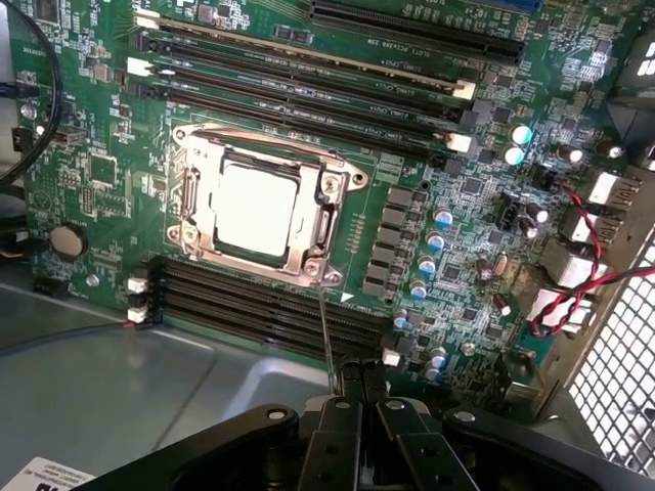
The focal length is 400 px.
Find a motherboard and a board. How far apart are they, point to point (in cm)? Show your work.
Motherboard: at (372, 152), depth ≈ 19.3 cm
Board: at (110, 184), depth ≈ 22.4 cm
Difference in the image plane ≈ 14.4 cm
Depth difference = 22.4 − 19.3 = 3.1 cm
Total distance = √(difference in the image plane² + depth difference²) = √(14.4² + 3.1²) = 14.7 cm
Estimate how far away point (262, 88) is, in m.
0.190
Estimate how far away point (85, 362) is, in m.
0.212
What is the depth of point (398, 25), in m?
0.168
